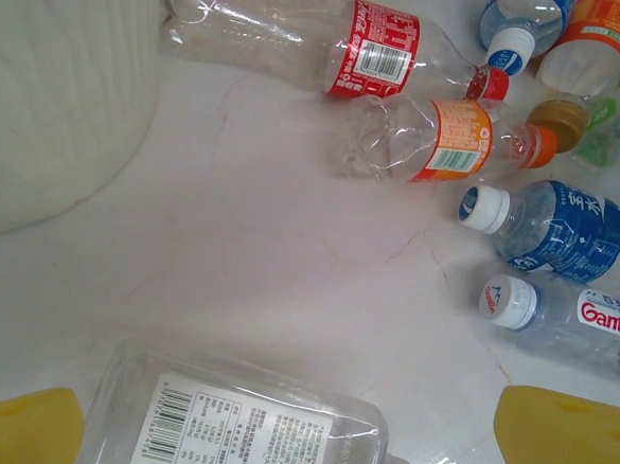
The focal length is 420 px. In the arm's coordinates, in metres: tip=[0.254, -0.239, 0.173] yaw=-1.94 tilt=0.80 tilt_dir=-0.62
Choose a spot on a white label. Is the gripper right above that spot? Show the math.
White label: pixel (215, 447)
Where the gripper would land: (233, 400)
Error right in the image: about -0.007 m
Error up in the image: about -0.021 m
Image right, in the arm's axes = (cos(yaw), sin(yaw)) = (cos(-1.94), sin(-1.94)) = (-0.361, -0.933)
Image up, in the arm's axes = (-sin(yaw), cos(yaw)) = (0.933, -0.361)
Move = error right * image right + error up * image up = -0.007 * (-0.361, -0.933) + (-0.021) * (0.933, -0.361) = (-0.017, 0.014) m
Goal = tip + move = (0.254, -0.239) + (-0.017, 0.014) = (0.237, -0.225) m
Length of the move = sqrt((-0.017)^2 + 0.014^2) = 0.022 m
Lined up (within 0.02 m)? 0.022 >= 0.02, so no
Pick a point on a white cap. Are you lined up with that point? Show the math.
White cap: pixel (508, 302)
Where the gripper would land: (233, 400)
Error right in the image: about 0.168 m
Error up in the image: about 0.053 m
Image right, in the arm's axes = (cos(yaw), sin(yaw)) = (cos(-1.94), sin(-1.94)) = (-0.361, -0.933)
Image up, in the arm's axes = (-sin(yaw), cos(yaw)) = (0.933, -0.361)
Move = error right * image right + error up * image up = 0.168 * (-0.361, -0.933) + 0.053 * (0.933, -0.361) = (-0.011, -0.176) m
Goal = tip + move = (0.254, -0.239) + (-0.011, -0.176) = (0.243, -0.415) m
Length of the move = sqrt((-0.011)^2 + (-0.176)^2) = 0.176 m
Lined up (within 0.02 m)? 0.176 >= 0.02, so no
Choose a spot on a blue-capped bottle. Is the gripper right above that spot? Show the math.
Blue-capped bottle: pixel (519, 29)
Where the gripper would land: (233, 400)
Error right in the image: about 0.209 m
Error up in the image: about 0.262 m
Image right, in the arm's axes = (cos(yaw), sin(yaw)) = (cos(-1.94), sin(-1.94)) = (-0.361, -0.933)
Image up, in the arm's axes = (-sin(yaw), cos(yaw)) = (0.933, -0.361)
Move = error right * image right + error up * image up = 0.209 * (-0.361, -0.933) + 0.262 * (0.933, -0.361) = (0.169, -0.290) m
Goal = tip + move = (0.254, -0.239) + (0.169, -0.290) = (0.423, -0.529) m
Length of the move = sqrt(0.169^2 + (-0.290)^2) = 0.336 m
Lined up (within 0.02 m)? 0.336 >= 0.02, so no
